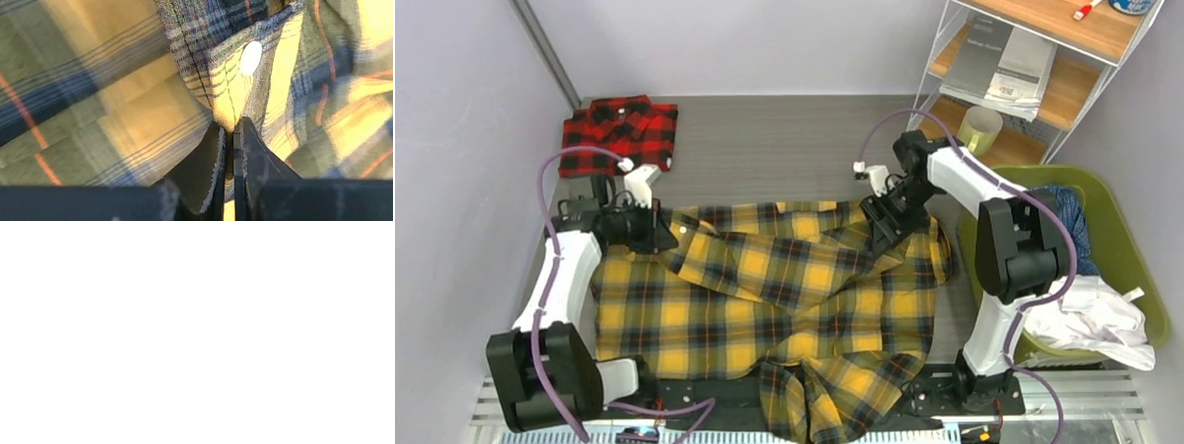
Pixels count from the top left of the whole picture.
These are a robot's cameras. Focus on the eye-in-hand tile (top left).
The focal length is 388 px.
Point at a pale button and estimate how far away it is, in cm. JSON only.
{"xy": [250, 58], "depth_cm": 15.1}
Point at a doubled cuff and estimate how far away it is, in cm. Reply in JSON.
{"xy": [213, 24], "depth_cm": 13.7}
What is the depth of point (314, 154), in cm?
29.7
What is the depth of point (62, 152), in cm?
22.6
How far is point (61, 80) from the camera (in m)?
0.212
